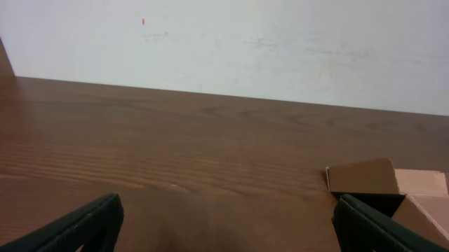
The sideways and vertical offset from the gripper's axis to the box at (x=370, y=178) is 16.9 centimeters right and 10.0 centimeters down.
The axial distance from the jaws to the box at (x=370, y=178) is 14.0 centimeters.
